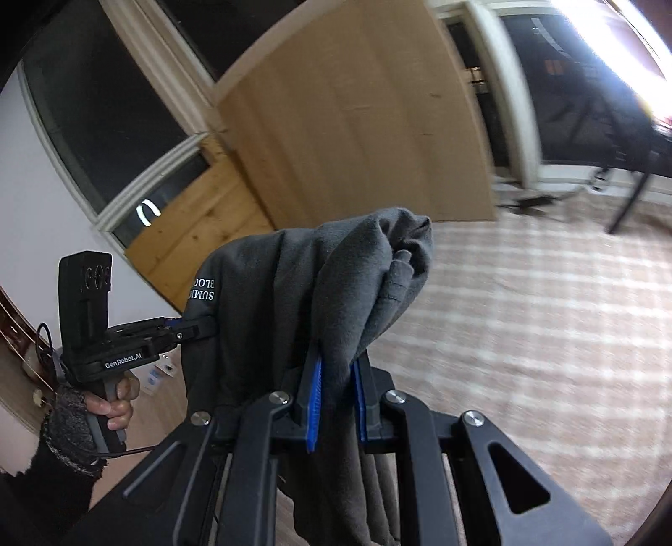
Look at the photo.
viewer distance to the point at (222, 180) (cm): 60
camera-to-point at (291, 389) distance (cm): 9
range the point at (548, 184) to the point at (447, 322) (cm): 34
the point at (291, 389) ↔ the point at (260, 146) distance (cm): 54
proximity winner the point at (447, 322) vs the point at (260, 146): point at (447, 322)
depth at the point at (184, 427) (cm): 6
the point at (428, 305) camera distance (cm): 32
